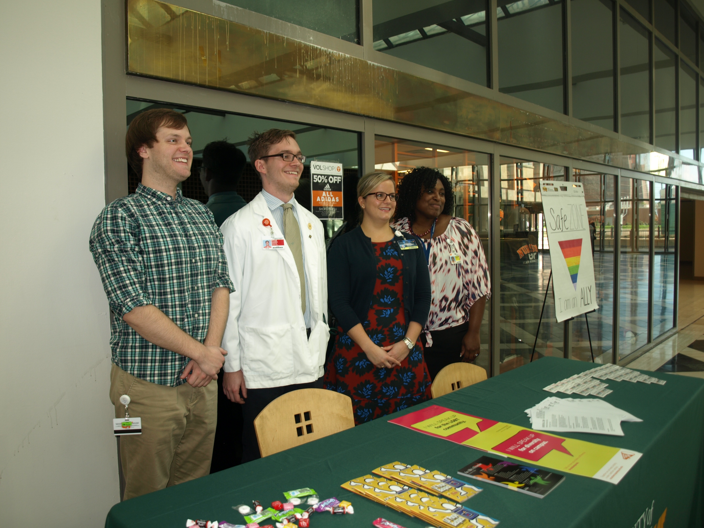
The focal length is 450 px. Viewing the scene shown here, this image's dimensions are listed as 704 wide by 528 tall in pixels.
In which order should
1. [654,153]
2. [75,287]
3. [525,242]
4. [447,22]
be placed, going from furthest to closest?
[654,153] > [525,242] > [447,22] > [75,287]

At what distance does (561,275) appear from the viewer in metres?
3.48

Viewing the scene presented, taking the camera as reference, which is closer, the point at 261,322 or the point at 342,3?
the point at 261,322

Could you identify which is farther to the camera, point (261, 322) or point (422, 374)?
point (422, 374)

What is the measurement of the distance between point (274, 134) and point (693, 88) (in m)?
8.89

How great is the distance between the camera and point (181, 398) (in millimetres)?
1621

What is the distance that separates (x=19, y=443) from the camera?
5.20 feet

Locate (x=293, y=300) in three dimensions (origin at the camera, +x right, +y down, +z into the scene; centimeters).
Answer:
(-25, 16, 193)

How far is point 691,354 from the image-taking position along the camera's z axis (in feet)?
19.0

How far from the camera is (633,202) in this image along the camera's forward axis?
5941 millimetres

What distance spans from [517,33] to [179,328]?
13.3 ft

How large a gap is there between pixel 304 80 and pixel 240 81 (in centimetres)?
38

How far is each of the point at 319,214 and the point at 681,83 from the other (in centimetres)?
770

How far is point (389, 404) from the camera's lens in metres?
2.14

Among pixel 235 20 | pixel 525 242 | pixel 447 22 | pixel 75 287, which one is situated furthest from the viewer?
pixel 525 242

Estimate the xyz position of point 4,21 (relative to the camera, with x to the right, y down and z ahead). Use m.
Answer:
(-1.18, -0.82, 1.54)

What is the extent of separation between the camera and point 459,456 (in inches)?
50.9

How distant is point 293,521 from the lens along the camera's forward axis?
0.98 m

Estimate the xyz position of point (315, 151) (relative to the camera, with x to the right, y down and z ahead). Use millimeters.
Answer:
(-204, -627, 2539)

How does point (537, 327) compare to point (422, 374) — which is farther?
point (537, 327)

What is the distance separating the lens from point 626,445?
1.39 metres

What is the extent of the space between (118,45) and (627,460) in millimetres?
2248

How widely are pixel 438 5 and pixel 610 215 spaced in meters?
3.42
